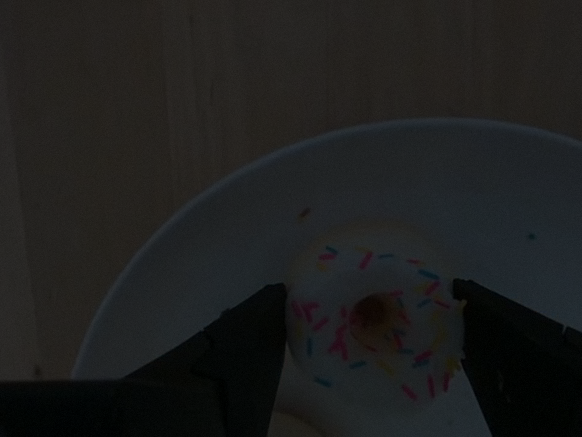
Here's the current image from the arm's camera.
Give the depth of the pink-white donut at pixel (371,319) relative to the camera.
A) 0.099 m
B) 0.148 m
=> A
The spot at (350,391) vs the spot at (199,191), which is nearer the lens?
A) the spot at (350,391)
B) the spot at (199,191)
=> A
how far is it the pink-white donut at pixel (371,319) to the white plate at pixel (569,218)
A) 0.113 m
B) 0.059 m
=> B
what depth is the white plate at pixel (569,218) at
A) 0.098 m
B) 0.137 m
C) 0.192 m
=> A
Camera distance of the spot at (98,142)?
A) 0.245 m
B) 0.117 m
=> B
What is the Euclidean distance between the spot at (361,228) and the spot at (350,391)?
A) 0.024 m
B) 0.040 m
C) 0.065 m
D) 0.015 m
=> B
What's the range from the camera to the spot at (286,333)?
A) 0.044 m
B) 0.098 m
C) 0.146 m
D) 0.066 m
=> B
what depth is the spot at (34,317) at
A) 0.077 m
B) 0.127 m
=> B
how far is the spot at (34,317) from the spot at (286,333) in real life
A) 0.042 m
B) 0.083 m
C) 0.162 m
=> B
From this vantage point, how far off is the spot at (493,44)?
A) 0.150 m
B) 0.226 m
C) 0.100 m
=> C
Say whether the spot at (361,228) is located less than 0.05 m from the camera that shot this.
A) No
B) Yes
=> A
